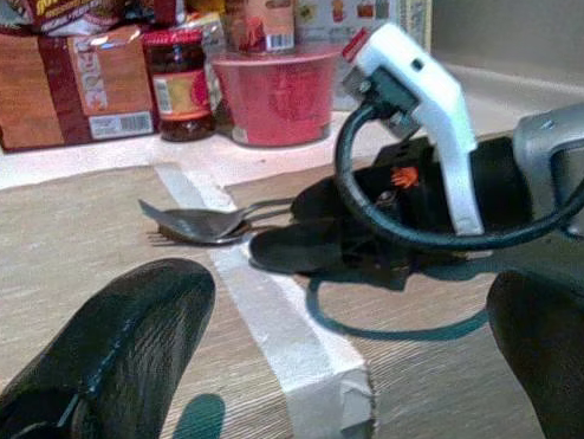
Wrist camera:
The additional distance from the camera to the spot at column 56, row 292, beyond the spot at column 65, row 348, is twenty centimetres.
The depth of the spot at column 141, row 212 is thirty-five centimetres.
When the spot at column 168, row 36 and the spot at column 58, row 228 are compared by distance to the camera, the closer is the spot at column 58, row 228.
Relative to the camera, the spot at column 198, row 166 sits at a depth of forty-four centimetres.
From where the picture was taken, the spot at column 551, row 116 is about twenty centimetres away.
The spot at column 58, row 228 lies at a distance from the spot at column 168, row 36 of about twenty-three centimetres.
